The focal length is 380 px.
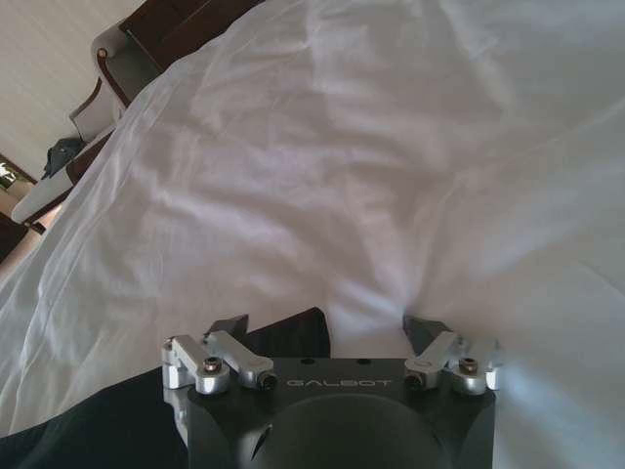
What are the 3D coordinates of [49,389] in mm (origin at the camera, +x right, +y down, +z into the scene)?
(-246, 144, 360)

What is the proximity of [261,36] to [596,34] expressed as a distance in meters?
0.708

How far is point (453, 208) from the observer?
231mm

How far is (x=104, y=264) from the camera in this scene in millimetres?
473

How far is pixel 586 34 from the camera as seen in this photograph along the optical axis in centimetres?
26.3

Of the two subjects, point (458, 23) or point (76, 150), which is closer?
point (458, 23)

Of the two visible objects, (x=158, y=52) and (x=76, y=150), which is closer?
(x=158, y=52)

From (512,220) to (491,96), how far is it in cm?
12.9

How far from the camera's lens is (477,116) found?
0.273m

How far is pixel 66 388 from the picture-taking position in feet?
1.135

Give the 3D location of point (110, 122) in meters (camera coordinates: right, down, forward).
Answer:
(-1.720, -1.010, 3.305)

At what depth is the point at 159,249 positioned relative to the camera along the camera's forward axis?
0.428m

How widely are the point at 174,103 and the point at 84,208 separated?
307 millimetres

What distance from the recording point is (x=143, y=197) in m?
0.552

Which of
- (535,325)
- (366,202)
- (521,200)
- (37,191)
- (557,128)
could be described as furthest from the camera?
(37,191)

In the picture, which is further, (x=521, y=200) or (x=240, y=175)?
(x=240, y=175)

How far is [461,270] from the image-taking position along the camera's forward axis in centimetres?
19.5

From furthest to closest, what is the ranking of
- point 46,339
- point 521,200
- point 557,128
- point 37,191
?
point 37,191 > point 46,339 > point 557,128 > point 521,200

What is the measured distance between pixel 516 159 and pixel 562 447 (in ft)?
0.516

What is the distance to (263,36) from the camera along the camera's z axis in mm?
807

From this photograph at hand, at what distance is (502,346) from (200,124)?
58.9 cm

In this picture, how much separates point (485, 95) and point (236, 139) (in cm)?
30.8

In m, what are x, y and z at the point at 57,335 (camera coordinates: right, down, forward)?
(-0.279, 0.108, 0.421)
